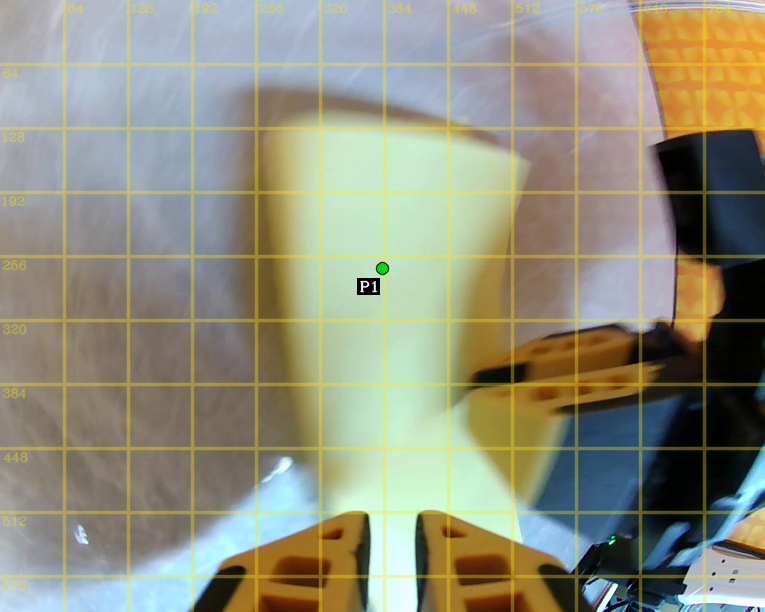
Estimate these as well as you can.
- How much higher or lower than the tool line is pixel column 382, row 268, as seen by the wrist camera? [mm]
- Up 43 mm.
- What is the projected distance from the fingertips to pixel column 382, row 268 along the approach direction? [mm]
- 49 mm.
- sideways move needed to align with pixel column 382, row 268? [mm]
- Right 8 mm.
